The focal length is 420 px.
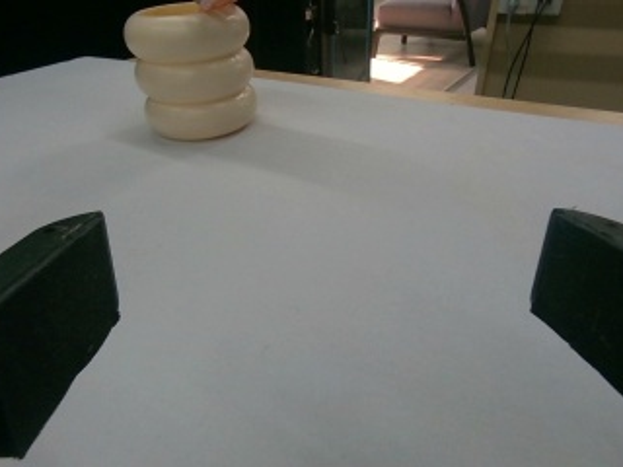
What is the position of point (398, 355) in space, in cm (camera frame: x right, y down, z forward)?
(3.5, 4.9, 17.2)

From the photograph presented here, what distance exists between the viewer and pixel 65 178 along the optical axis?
1.046 ft

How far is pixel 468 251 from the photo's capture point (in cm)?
22.4

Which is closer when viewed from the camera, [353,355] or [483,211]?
[353,355]

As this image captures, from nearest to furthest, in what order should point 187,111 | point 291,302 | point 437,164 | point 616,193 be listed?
point 291,302 → point 616,193 → point 437,164 → point 187,111

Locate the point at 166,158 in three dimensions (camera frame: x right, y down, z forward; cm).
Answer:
(-11.9, -6.1, 34.1)

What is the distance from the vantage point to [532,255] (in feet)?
0.717

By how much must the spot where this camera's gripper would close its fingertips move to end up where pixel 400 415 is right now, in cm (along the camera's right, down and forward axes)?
(2.7, 5.8, 3.7)

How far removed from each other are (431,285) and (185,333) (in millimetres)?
116

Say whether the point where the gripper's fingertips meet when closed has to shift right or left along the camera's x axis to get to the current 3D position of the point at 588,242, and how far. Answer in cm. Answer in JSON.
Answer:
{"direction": "right", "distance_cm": 4.8}

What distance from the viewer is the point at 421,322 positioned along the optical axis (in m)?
0.185

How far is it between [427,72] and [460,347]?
10.536 ft

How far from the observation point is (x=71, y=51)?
1259 mm

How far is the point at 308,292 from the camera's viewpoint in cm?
20.4

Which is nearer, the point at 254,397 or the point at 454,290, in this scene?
the point at 254,397

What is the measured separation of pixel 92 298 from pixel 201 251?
15.7cm

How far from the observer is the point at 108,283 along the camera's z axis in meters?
0.086

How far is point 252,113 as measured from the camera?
0.383 meters

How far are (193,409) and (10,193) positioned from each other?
0.816ft

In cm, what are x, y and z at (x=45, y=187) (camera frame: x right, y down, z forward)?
(-19.8, -3.4, 30.6)

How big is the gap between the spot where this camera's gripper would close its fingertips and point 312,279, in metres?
0.101

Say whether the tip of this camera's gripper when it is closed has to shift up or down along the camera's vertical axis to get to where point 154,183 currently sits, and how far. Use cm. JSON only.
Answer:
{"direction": "up", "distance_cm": 4.3}

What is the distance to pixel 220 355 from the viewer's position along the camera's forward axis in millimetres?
175

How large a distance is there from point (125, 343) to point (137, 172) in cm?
17.9

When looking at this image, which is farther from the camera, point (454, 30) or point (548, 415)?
point (454, 30)

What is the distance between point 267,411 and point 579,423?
0.347ft

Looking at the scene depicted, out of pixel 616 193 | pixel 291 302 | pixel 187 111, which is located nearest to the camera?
pixel 291 302
